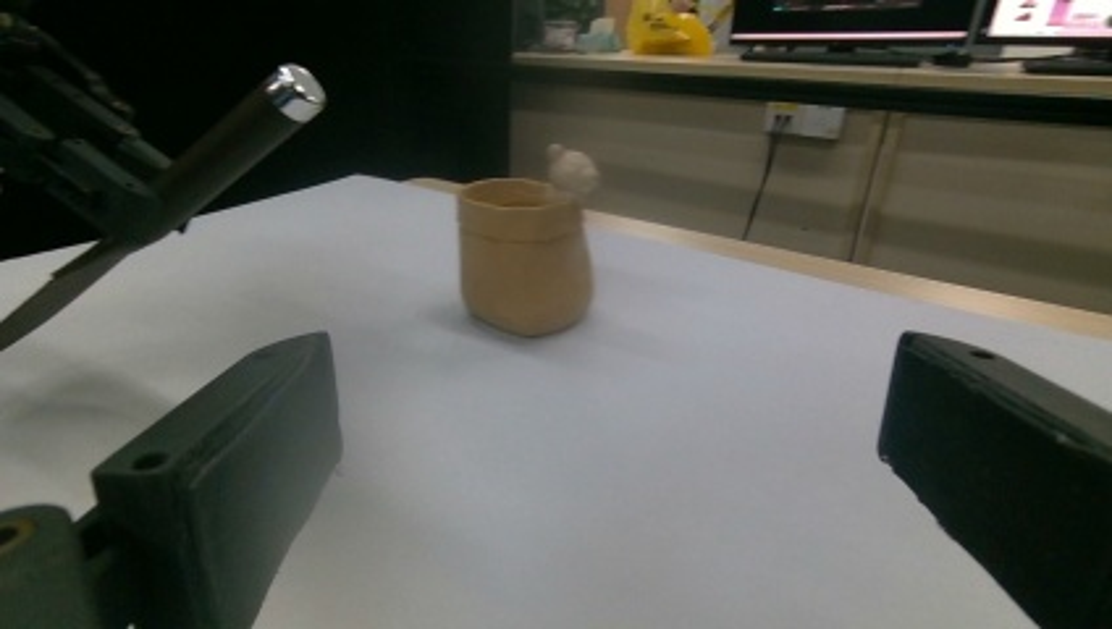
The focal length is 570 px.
Not the length, the width: how wide is the small pale knob at (573, 163) (meters)?
Answer:
0.030 m
What's the distance from my viewpoint to the small pale knob at (573, 163) (meters)?
Answer:
0.319 m
